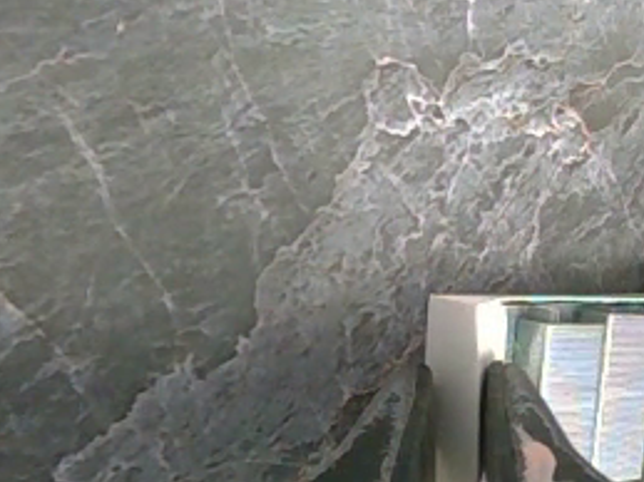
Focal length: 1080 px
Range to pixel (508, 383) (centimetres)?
13.2
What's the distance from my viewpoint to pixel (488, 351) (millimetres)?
147
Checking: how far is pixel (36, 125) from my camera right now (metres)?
0.119
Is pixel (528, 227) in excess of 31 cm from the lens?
No.
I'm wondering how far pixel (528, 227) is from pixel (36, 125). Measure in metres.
0.078
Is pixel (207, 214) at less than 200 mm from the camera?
Yes.
